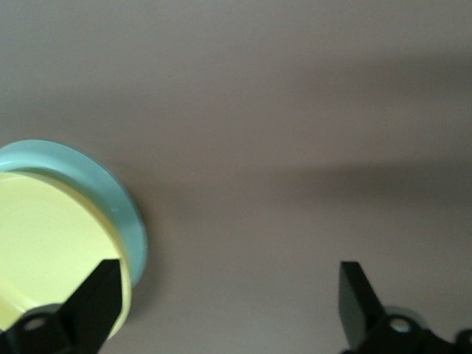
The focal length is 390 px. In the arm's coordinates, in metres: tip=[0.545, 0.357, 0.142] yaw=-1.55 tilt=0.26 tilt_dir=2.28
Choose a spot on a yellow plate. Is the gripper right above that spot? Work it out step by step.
Yellow plate: pixel (22, 237)
Going straight down, the gripper lands at: (283, 154)
Gap right in the picture ≈ -0.242 m
Gap up in the picture ≈ -0.090 m
Picture right, in the arm's axes = (cos(yaw), sin(yaw)) = (cos(-1.55), sin(-1.55)) = (0.021, -1.000)
Picture up, in the arm's axes = (-sin(yaw), cos(yaw)) = (1.000, 0.021)
Move = gap right · picture right + gap up · picture up = -0.242 · (0.021, -1.000) + (-0.090) · (1.000, 0.021) = (-0.095, 0.240) m
Target = tip + move = (0.545, 0.357) + (-0.095, 0.240) = (0.450, 0.597) m
Distance to move = √((-0.095)² + 0.240²) = 0.258 m
Lined up (within 0.02 m)? 0.258 ≥ 0.02, so no
